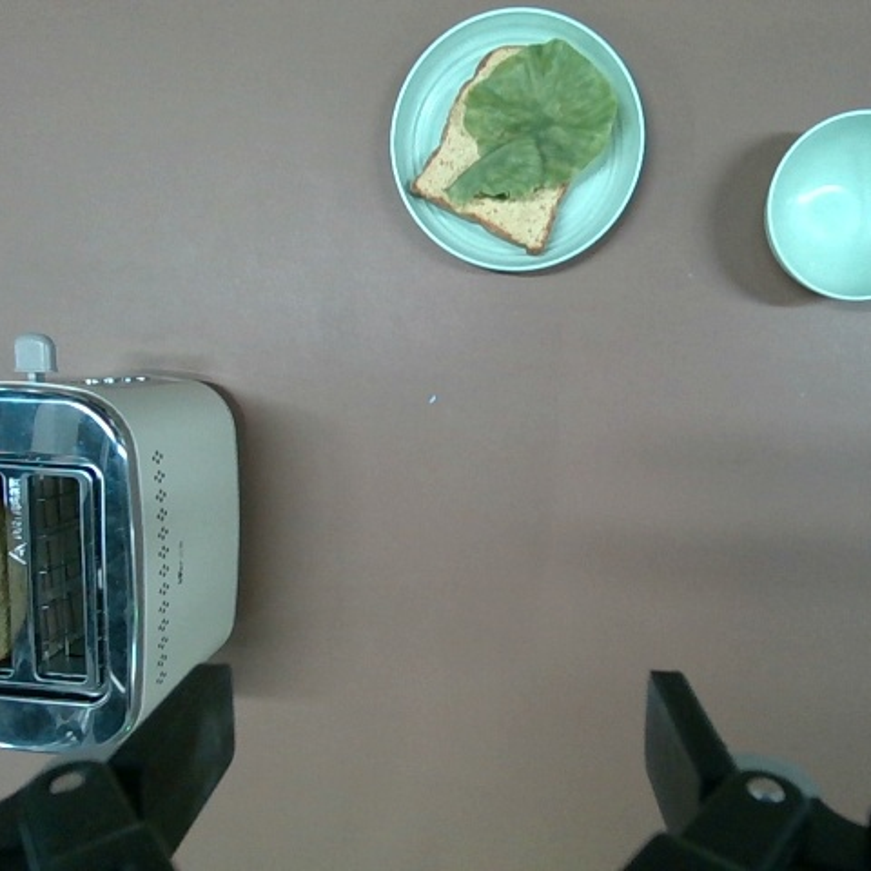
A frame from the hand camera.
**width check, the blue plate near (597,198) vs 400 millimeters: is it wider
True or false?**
False.

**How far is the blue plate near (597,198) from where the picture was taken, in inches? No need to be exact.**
Approximately 22 inches.

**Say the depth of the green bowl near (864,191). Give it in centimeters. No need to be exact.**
Approximately 54 centimeters.

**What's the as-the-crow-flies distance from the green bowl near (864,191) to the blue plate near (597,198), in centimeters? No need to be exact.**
Approximately 21 centimeters.

